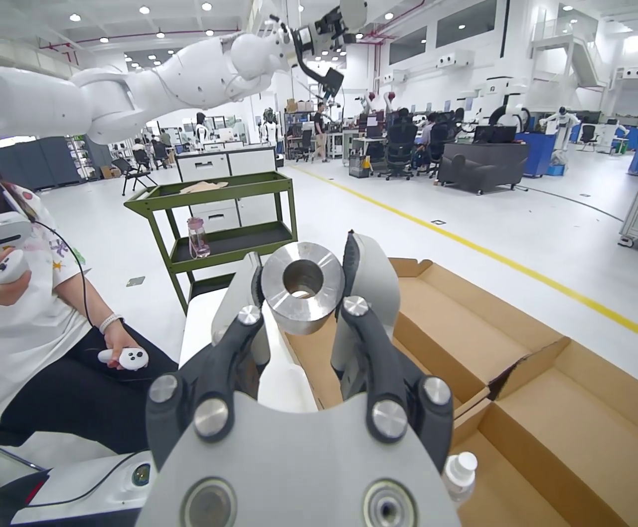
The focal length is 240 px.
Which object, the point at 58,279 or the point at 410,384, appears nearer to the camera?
the point at 410,384

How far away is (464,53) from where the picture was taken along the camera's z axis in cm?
437.0

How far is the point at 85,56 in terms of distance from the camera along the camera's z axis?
5032 millimetres

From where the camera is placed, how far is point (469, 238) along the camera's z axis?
1.98 metres

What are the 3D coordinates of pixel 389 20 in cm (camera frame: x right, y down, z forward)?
(187.9, -544.4, 523.6)

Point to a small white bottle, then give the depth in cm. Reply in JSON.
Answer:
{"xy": [460, 472], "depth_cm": 19.1}

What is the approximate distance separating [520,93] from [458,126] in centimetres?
107.8

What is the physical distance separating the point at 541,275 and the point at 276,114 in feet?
18.88

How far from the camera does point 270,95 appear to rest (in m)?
5.55

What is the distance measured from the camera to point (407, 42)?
5357 mm

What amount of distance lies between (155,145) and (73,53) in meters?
3.18

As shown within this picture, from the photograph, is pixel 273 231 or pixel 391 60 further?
pixel 391 60

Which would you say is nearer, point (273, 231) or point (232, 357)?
point (232, 357)

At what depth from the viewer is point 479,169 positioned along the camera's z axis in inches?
113.43

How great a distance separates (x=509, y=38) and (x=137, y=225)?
6.72m

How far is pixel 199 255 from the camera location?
4.044 feet

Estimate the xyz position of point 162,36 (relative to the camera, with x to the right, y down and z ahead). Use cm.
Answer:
(-339.4, -500.3, 518.1)

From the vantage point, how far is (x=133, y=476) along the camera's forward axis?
1.593ft

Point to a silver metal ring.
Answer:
(303, 293)
